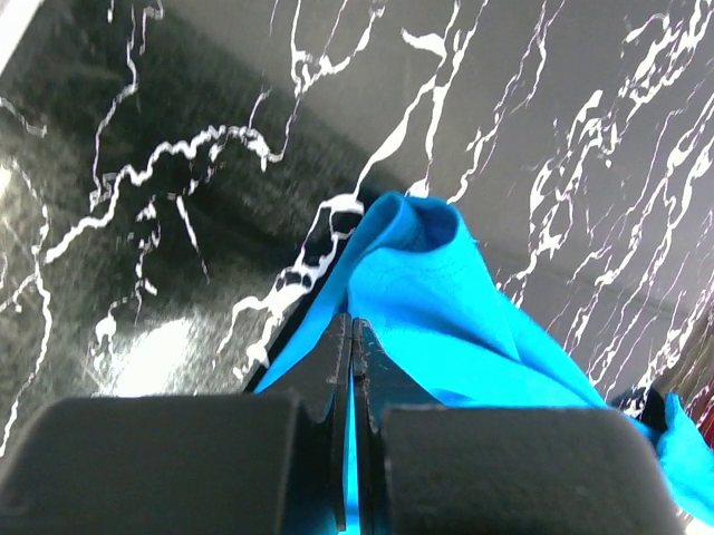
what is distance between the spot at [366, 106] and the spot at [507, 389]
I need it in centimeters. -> Just about 16.5 centimeters.
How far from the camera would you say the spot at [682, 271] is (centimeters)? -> Somewhere near 37.3 centimeters.
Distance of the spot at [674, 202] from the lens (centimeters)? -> That's 32.8 centimeters.
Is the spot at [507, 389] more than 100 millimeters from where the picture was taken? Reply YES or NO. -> YES
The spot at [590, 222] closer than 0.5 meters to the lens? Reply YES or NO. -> YES
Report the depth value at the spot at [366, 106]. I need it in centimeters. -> The depth is 17.1 centimeters.
